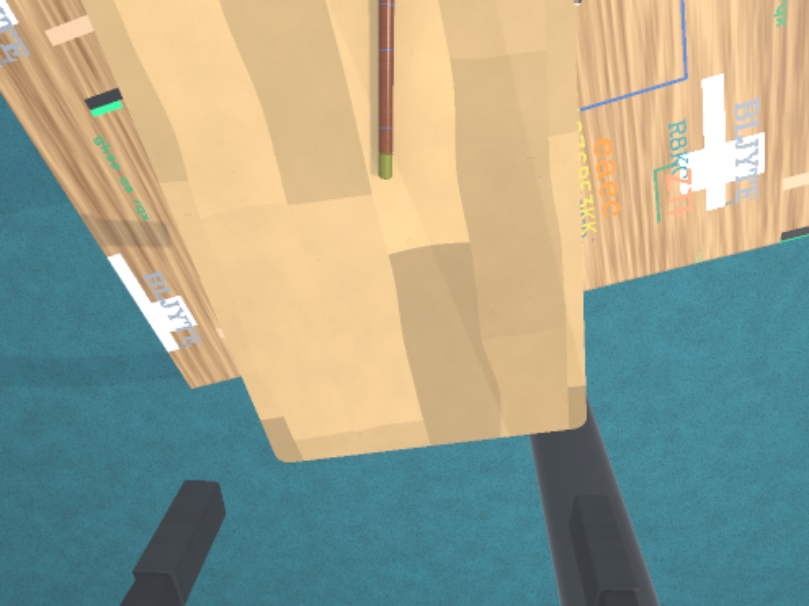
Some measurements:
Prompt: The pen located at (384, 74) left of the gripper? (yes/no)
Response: Yes.

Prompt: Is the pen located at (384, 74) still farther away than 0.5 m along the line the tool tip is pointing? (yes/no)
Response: No.

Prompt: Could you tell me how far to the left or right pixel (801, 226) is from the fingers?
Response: Right 20.5 cm.

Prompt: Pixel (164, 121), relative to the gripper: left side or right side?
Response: Left.

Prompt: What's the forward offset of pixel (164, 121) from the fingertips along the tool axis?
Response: Approximately 19.7 cm.

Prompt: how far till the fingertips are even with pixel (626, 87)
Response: Approximately 19.9 cm.

